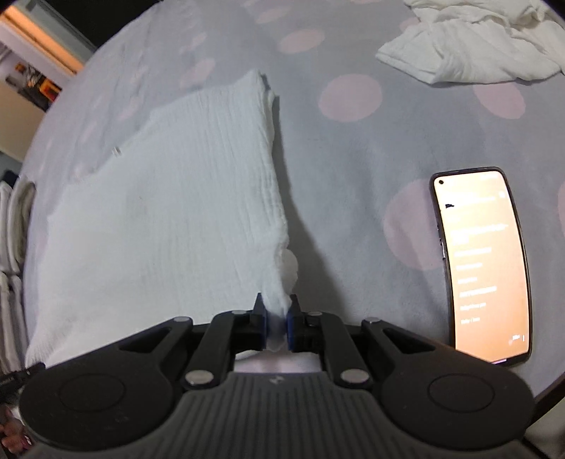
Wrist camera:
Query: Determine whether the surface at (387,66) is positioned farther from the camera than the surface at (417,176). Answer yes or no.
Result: yes
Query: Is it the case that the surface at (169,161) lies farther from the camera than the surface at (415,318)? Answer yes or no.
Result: yes
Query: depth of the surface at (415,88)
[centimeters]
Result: 21.5cm
